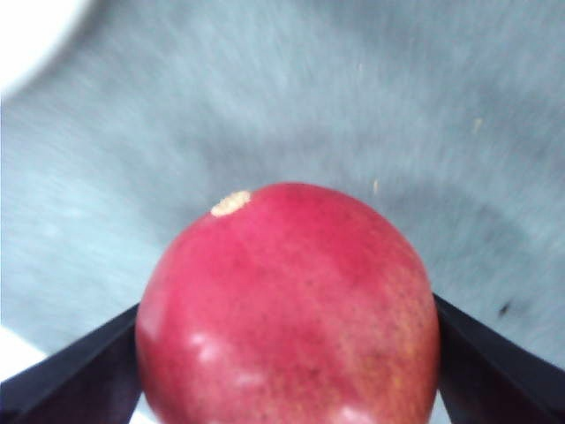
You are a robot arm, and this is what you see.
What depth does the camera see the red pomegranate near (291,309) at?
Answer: 0.074 m
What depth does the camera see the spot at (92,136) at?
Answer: 0.153 m
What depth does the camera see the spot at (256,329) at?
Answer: 0.073 m
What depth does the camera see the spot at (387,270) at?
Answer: 0.083 m
